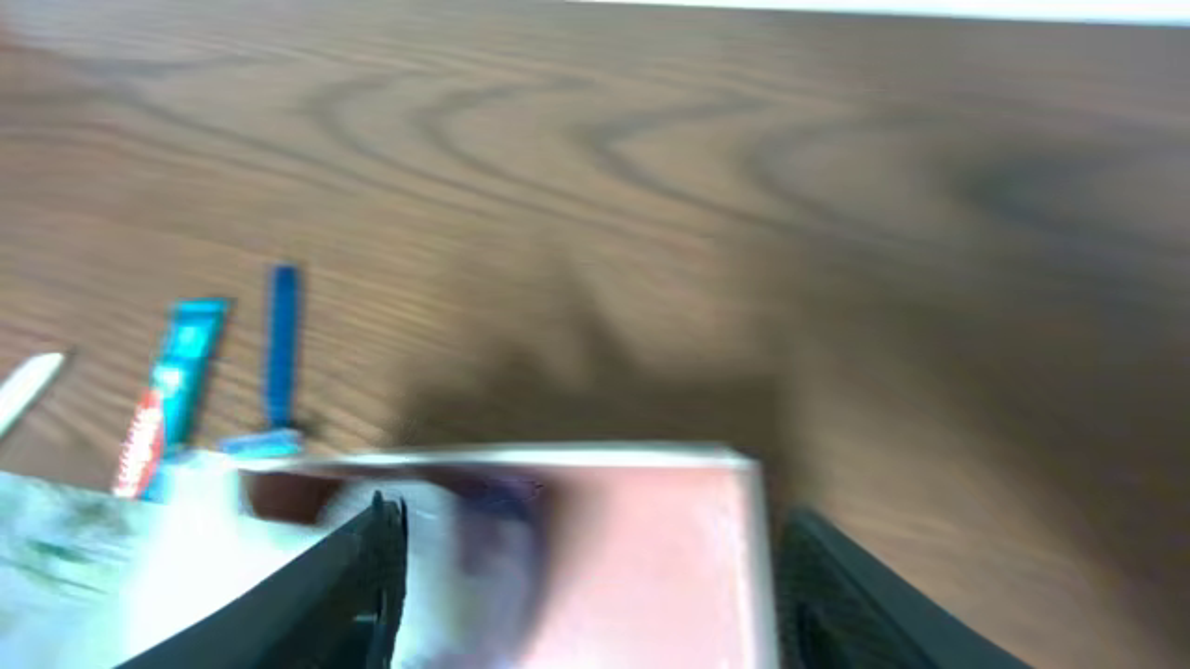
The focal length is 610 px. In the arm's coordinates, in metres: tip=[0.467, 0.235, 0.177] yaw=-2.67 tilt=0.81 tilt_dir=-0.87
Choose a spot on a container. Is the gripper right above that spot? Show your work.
Container: at (679, 539)
Where the gripper would land: (690, 553)
Offset right in the picture ≈ -0.004 m
Offset up in the picture ≈ 0.005 m
Picture right, in the arm's axes = (cos(yaw), sin(yaw)) = (cos(-2.67), sin(-2.67)) = (-0.891, -0.454)
Picture up, in the arm's axes = (-sin(yaw), cos(yaw)) = (0.454, -0.891)
Move = offset right × picture right + offset up × picture up = -0.004 × (-0.891, -0.454) + 0.005 × (0.454, -0.891) = (0.006, -0.003) m
Target = tip + move = (0.467, 0.235) + (0.006, -0.003) = (0.473, 0.232) m
Distance to move = √(0.006² + (-0.003)²) = 0.007 m
Lined up (within 0.02 m)? 0.007 < 0.02, so yes
